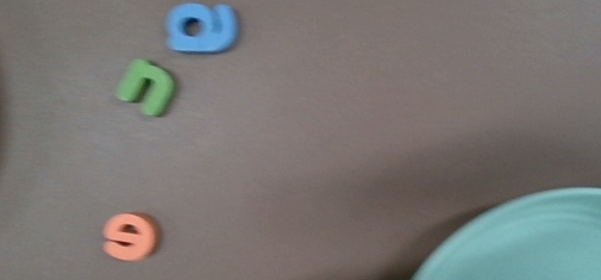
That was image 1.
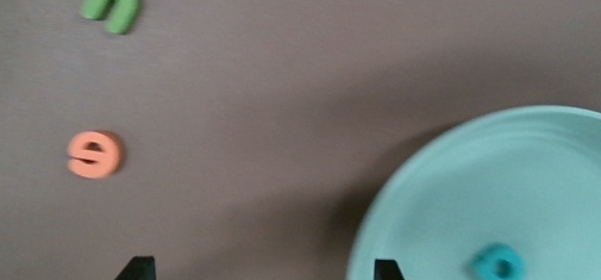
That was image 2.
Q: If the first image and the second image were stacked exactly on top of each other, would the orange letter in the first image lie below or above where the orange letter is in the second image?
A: below
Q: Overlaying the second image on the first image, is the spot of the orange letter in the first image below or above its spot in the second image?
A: below
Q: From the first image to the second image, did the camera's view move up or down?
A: down
